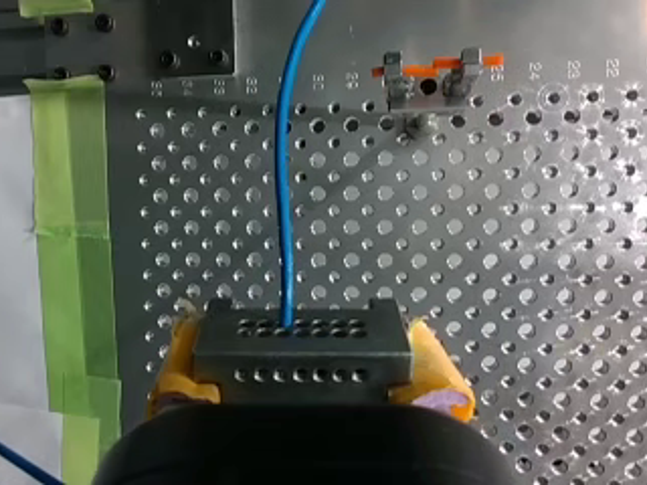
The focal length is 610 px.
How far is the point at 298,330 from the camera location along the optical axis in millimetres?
119

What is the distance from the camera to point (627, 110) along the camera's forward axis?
13.43 inches

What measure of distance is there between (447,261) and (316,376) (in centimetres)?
25.7

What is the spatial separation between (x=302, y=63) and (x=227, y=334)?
0.889ft

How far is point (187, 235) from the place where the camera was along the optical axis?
377 millimetres

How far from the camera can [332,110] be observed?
1.195 feet

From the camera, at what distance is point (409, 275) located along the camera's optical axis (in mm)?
362

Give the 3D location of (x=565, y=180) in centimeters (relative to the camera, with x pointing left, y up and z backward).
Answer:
(-13.4, 3.4, -34.8)

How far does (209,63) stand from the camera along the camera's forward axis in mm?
361

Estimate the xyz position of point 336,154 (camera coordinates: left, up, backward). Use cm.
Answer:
(-0.8, 5.2, -36.1)

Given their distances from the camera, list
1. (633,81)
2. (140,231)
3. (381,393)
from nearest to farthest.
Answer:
1. (381,393)
2. (633,81)
3. (140,231)

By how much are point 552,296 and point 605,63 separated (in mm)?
129

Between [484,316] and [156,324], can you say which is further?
[156,324]

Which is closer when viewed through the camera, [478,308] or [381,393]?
[381,393]

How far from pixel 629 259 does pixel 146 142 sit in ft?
0.95

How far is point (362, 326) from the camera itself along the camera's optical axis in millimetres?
121

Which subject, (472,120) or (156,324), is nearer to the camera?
(472,120)

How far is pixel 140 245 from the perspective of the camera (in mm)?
381

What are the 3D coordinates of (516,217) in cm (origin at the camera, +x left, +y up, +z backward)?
(-10.9, 1.4, -35.2)

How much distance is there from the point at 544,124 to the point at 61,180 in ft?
0.96

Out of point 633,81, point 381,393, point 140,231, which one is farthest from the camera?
point 140,231

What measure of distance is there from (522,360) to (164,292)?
0.727 ft

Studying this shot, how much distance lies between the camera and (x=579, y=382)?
0.36 m
